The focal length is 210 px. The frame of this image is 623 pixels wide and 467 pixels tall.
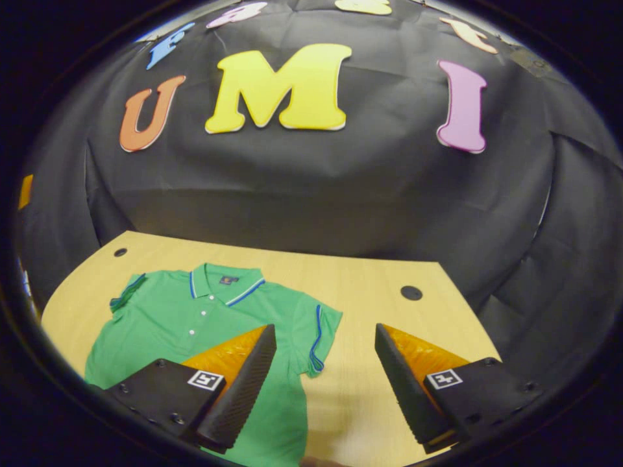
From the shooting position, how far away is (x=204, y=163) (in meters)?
0.456

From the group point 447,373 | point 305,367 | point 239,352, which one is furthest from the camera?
point 305,367

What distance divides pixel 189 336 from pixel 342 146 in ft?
1.684

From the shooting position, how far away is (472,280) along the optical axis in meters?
0.522

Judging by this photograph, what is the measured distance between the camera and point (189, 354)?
0.230 metres

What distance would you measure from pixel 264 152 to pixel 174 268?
1.311 ft

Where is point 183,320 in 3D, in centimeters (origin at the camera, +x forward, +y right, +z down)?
(30.3, -24.4, 18.0)

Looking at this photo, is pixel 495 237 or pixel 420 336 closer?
pixel 420 336

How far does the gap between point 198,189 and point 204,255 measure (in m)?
0.204

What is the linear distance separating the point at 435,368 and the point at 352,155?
0.444 meters

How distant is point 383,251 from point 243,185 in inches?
16.38

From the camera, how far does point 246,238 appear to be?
1.842 feet

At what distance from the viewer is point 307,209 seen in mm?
500

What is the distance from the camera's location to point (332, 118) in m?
0.384

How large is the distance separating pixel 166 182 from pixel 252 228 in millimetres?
316

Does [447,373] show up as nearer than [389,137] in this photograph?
Yes

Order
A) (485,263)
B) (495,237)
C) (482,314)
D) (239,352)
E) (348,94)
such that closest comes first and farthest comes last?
(239,352), (348,94), (495,237), (485,263), (482,314)

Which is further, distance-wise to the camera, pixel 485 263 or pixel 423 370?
pixel 485 263

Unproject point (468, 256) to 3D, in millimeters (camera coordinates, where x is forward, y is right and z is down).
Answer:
(492, 470, 76)

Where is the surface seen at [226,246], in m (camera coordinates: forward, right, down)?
(0.578, -0.253, 0.041)

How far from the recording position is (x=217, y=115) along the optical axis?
40.0 centimetres

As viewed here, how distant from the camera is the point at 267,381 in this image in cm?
21.1

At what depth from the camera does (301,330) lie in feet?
1.034
